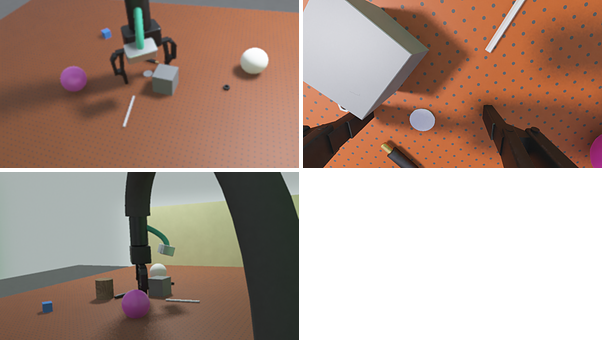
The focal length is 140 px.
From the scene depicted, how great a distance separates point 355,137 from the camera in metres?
0.129

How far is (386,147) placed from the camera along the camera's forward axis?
12.3 cm

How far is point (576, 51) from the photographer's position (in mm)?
104

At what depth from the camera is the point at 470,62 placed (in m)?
0.107

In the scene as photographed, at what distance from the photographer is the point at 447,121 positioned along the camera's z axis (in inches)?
4.84

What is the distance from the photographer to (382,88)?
0.066 metres

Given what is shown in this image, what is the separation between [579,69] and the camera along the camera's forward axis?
0.354 ft

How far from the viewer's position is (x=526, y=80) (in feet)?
0.364

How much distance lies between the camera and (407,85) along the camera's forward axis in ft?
0.371
